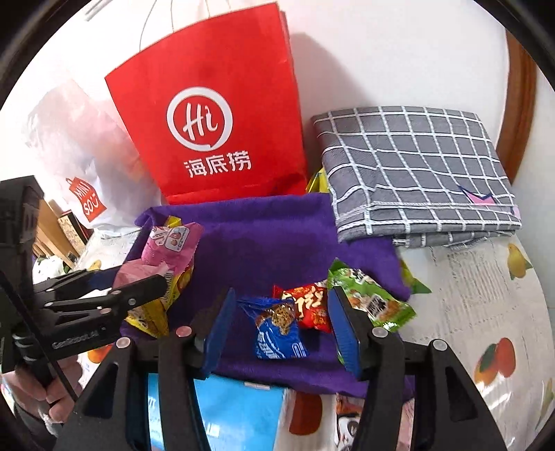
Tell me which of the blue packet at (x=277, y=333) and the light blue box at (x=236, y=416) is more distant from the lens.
the blue packet
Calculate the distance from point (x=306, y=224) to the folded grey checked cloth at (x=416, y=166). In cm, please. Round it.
17 centimeters
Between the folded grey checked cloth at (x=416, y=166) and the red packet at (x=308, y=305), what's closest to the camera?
the red packet
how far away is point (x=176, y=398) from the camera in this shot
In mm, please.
41 millimeters
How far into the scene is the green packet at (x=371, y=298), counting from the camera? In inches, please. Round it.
6 inches
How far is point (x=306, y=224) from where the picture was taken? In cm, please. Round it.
27 centimeters
